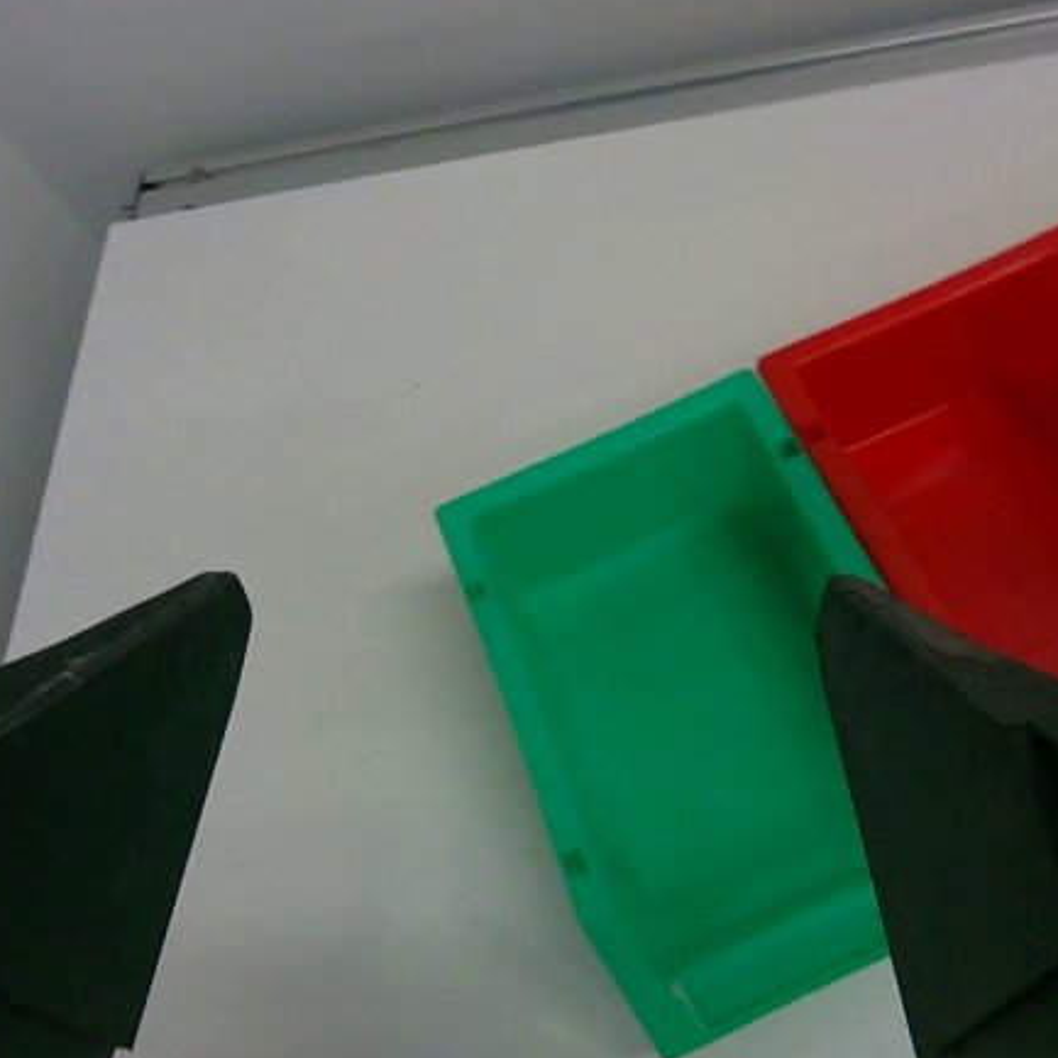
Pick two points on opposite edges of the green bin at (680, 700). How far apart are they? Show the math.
Actual span ~ 18.2 cm
Opposite edges: (617, 431), (813, 991)
Span in the image = sqrt((813 - 617)**2 + (991 - 431)**2) = 593 px
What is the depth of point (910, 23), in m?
0.52
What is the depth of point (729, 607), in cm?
36.6
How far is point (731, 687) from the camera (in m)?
0.35
